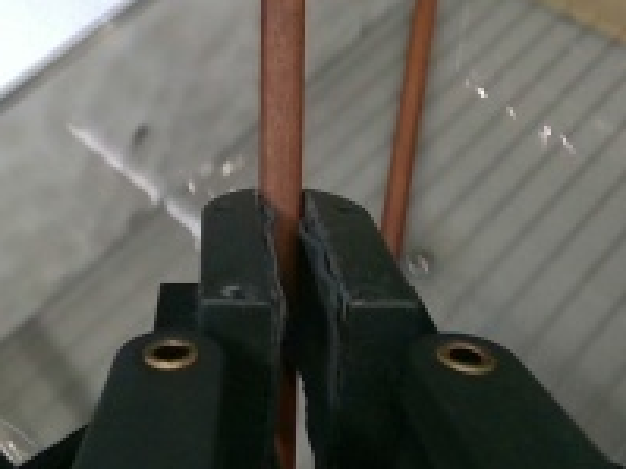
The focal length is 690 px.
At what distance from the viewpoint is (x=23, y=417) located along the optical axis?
18.9cm

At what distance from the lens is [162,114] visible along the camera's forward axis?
19.7 centimetres

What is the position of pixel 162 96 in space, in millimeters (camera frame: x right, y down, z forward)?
(-44, -40, 192)

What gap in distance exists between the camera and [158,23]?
17.5cm

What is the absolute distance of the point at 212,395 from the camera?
62mm

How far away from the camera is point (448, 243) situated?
209 mm

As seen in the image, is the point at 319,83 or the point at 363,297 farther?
the point at 319,83

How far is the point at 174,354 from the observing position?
6.8 centimetres

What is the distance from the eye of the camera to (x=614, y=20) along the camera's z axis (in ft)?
0.816

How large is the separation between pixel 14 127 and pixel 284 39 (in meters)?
0.100

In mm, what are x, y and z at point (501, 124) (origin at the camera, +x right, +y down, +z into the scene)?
(60, -36, 230)

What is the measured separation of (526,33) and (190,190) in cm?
13.1

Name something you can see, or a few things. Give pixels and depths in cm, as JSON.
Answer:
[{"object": "brown chopstick", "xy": [284, 7], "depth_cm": 8.4}]

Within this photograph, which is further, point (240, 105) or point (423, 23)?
point (423, 23)

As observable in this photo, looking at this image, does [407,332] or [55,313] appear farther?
[55,313]

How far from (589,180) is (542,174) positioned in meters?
0.013

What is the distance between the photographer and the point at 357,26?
0.249 metres
